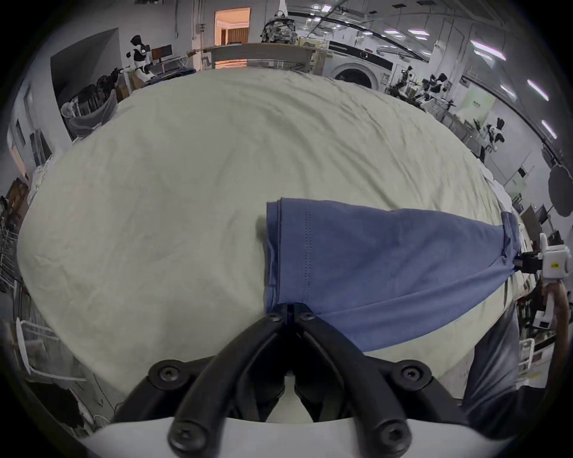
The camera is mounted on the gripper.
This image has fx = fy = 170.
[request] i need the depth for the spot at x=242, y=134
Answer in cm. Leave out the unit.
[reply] 20.1
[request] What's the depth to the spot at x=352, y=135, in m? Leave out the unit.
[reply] 0.246
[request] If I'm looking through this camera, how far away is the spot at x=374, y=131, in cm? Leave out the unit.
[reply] 27.7
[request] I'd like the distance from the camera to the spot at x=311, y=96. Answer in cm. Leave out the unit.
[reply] 32.7
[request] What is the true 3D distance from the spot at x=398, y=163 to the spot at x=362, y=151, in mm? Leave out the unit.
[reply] 72
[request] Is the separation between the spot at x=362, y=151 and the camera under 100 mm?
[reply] No
